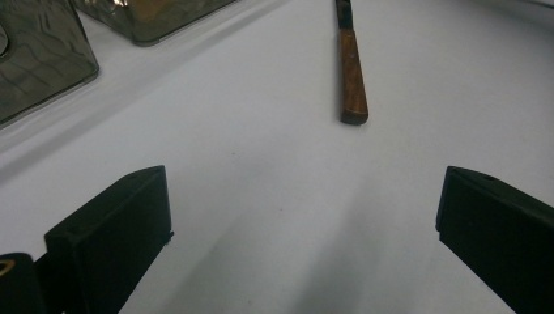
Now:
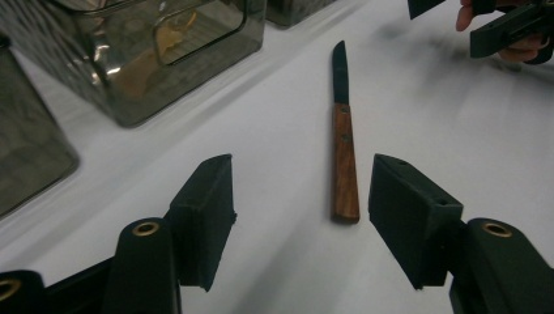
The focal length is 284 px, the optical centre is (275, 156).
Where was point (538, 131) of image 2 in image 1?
[537, 59]
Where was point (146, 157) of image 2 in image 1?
[163, 69]
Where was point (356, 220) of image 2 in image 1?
[364, 118]
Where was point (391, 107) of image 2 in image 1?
[394, 37]
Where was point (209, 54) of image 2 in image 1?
out of view
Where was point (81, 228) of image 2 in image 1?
[107, 121]
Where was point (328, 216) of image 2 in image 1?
[338, 116]
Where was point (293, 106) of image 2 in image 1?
[300, 33]
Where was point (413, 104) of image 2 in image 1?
[415, 35]
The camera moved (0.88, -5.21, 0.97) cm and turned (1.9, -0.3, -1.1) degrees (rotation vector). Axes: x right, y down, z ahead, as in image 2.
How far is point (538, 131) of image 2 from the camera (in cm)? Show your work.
In image 1: (537, 59)
Lens distortion: small
Without the rotation = (537, 59) rotated by (-1.9, 0.3, 1.1) degrees = (539, 74)
Parallax in y = 74 - 131 = -57 px
Pixels from centre = 74 - 156 = -82 px
Depth = (focal length * move down - pixels from centre * move ahead) / parallax = (284 * (-5.21) - (-82) * 0.97) / (-57) = (-1479.64 - (-79.54)) / (-57) = -1400.1 / (-57) = 24.6 cm
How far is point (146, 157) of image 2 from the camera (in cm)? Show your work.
In image 1: (163, 69)
Lens distortion: small
Without the rotation = (163, 69) rotated by (-1.9, 0.3, 1.1) degrees = (167, 77)
Parallax in y = 77 - 157 = -80 px
Pixels from centre = 77 - 156 = -79 px
Depth = (focal length * move down - pixels from centre * move ahead) / parallax = (284 * (-5.21) - (-79) * 0.97) / (-80) = (-1479.64 - (-76.63)) / (-80) = -1403.01 / (-80) = 17.5 cm
